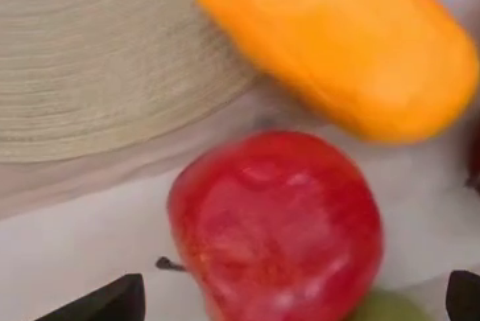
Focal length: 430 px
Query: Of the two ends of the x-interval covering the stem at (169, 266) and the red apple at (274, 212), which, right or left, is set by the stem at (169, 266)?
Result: left
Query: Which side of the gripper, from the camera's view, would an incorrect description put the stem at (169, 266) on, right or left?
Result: right
